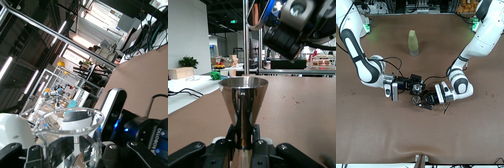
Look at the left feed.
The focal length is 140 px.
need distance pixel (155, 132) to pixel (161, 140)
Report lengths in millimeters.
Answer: 15 millimetres
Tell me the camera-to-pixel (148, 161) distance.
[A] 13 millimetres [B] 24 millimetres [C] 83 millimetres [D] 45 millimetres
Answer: C
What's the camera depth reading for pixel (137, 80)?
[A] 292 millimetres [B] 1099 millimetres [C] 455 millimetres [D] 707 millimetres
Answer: D
